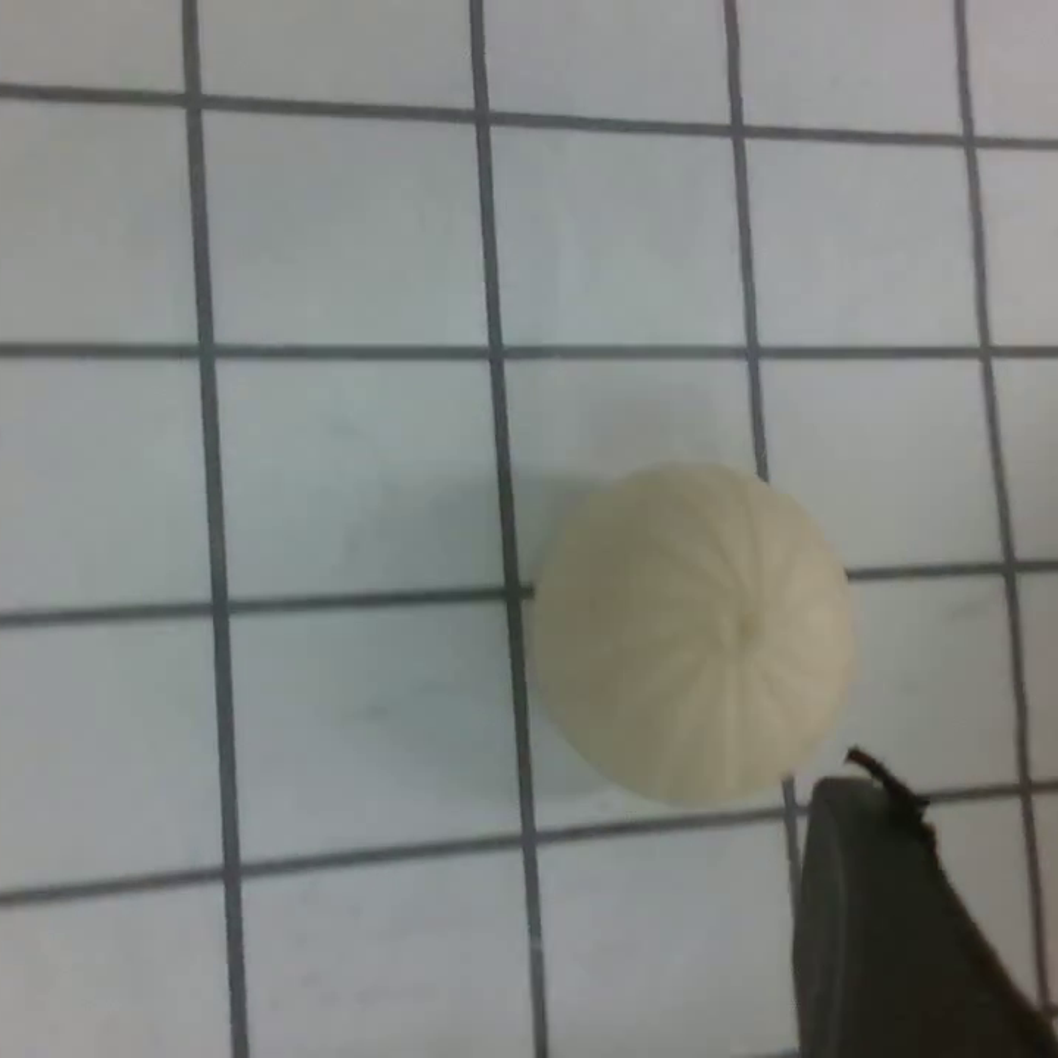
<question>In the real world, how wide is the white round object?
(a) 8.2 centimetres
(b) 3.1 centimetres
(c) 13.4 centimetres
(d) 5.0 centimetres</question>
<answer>d</answer>
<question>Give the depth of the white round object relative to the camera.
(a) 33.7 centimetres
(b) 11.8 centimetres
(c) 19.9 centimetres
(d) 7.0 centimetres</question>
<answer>c</answer>
